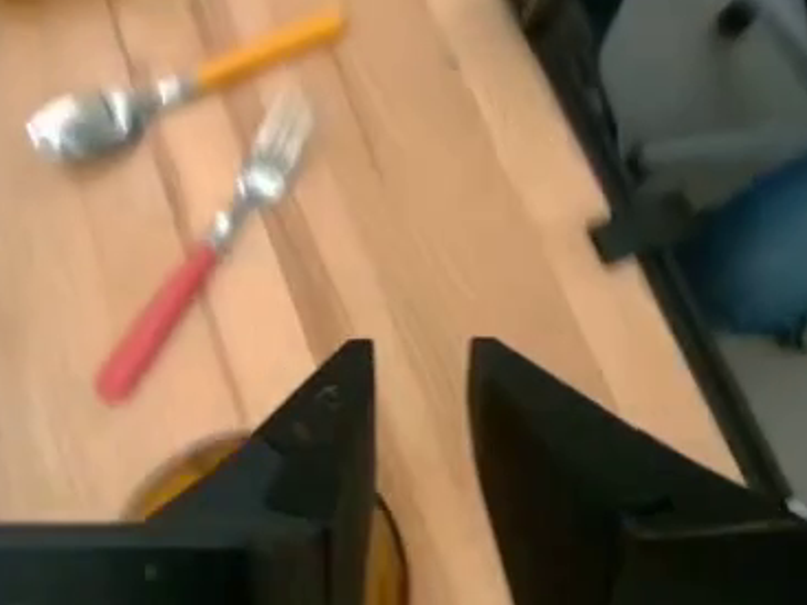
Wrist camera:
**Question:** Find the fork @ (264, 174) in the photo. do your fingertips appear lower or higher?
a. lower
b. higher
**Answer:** a.

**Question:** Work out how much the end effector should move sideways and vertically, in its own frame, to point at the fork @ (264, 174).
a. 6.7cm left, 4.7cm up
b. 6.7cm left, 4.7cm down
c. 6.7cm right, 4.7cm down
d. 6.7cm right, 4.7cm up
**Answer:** b.

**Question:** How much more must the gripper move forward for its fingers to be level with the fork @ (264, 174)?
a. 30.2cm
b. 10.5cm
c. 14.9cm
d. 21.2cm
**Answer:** a.

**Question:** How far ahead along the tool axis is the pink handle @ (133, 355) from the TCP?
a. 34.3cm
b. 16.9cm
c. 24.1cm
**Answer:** c.

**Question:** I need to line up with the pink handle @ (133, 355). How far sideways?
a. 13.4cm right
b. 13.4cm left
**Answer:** b.

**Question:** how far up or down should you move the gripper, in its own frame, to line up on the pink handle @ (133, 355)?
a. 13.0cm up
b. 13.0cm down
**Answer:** b.

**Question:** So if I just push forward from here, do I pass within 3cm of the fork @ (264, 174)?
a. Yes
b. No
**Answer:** b.

